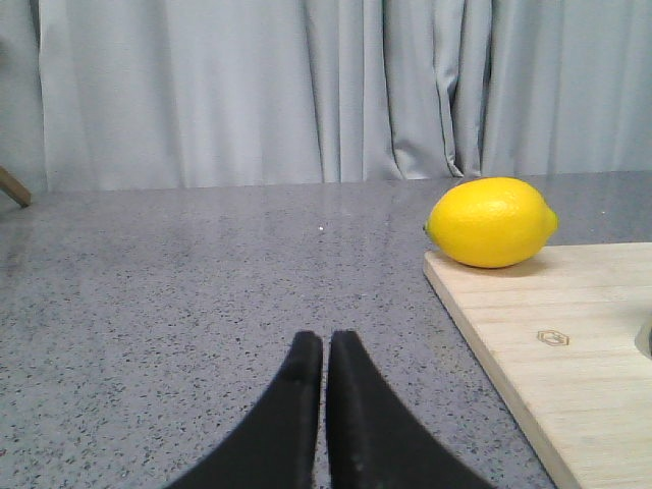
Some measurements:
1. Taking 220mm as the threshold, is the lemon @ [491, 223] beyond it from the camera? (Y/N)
Y.
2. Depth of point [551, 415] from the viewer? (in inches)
8.9in.
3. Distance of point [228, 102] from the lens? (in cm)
69.0cm.
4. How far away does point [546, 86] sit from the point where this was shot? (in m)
0.729m.
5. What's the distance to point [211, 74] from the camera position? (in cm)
68.4cm.
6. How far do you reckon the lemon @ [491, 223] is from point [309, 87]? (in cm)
41.3cm.
